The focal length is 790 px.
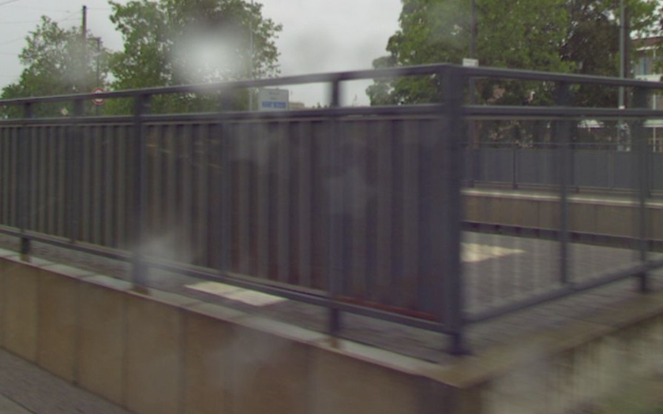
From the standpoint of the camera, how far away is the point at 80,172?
14.6ft

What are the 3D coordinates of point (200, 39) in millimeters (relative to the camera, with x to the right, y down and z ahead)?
(-7608, -9510, 45319)

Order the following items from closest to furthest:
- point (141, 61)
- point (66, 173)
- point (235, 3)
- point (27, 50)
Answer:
point (66, 173) < point (141, 61) < point (235, 3) < point (27, 50)

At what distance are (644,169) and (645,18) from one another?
18239 mm

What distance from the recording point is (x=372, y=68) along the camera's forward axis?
149 ft

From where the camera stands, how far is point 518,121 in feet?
127

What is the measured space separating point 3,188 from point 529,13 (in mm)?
28731

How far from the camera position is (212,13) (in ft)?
173

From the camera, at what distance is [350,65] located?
114 inches

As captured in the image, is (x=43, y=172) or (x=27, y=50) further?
(x=27, y=50)

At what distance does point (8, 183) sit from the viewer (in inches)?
205

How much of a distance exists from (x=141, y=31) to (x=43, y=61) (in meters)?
20.0

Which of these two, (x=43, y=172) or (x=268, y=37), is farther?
(x=268, y=37)

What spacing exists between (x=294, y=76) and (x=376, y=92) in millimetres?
5522

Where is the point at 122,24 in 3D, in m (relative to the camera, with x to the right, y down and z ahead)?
(-13.28, -11.37, 49.54)

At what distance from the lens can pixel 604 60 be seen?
37.4 meters

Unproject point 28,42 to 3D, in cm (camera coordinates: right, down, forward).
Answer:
(-2484, -1310, 6397)

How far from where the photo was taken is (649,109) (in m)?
38.0

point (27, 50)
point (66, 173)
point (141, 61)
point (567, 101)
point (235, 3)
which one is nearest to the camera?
point (66, 173)

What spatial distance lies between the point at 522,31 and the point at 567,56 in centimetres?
863

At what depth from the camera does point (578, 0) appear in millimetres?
37336

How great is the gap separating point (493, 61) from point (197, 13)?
89.8 feet

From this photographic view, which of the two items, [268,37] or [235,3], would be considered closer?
[268,37]
